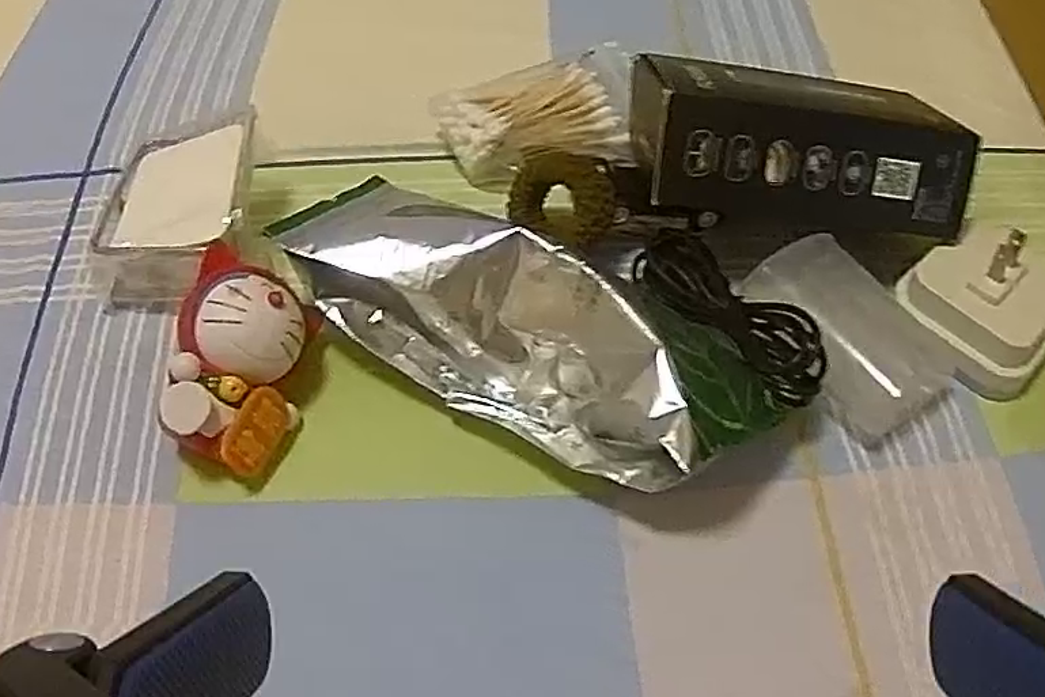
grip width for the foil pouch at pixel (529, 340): 2.5 inches
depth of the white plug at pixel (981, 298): 14.7 inches
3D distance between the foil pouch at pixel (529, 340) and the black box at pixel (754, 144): 4.3 inches
